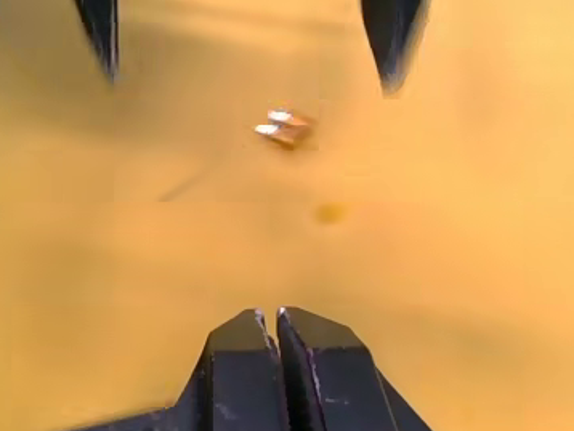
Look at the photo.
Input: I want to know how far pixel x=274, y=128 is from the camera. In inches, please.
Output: 10.8
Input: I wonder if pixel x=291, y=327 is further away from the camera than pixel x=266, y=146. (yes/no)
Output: No.
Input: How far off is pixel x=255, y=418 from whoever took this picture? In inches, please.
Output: 2.6
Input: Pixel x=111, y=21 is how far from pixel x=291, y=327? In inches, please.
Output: 4.1
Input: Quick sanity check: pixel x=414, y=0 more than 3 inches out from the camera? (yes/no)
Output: Yes.
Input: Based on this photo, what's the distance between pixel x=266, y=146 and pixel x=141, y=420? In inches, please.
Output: 5.2
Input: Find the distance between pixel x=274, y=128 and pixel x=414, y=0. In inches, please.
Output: 4.3
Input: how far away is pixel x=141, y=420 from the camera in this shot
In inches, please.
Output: 7.0
